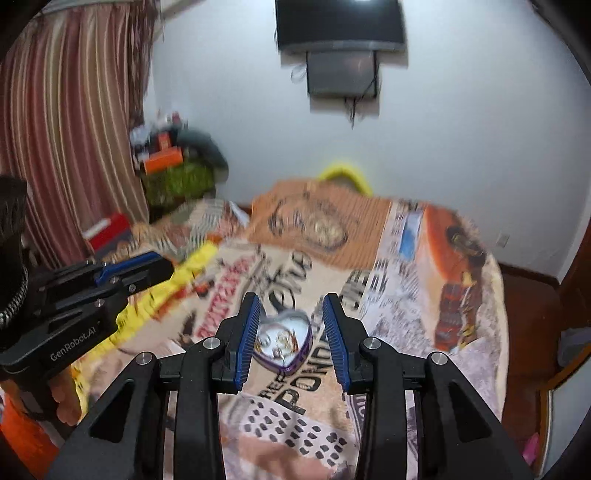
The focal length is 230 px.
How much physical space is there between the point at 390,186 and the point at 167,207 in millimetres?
1576

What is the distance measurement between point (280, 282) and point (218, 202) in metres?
0.805

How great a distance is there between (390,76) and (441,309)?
1209mm

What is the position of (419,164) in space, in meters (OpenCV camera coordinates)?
(0.772, -0.470, 1.126)

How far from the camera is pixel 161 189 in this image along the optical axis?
1.470 m

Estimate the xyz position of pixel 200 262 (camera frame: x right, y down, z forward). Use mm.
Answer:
(-254, 53, 626)

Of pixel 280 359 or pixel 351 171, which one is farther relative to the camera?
pixel 351 171

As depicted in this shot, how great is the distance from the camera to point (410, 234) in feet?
2.069

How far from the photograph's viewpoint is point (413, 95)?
92.0 cm

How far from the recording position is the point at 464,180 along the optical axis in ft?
3.376

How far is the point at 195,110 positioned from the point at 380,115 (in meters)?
1.391

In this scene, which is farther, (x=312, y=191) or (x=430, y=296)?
(x=312, y=191)

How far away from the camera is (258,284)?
1.429 feet

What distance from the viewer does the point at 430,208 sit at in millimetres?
652

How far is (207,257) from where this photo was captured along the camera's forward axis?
64.1 cm

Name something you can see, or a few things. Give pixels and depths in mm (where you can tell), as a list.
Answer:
- big bed [388,295]: 401 mm
- striped curtain [70,129]

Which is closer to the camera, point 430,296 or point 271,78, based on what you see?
point 430,296

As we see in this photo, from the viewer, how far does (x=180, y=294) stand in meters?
0.444
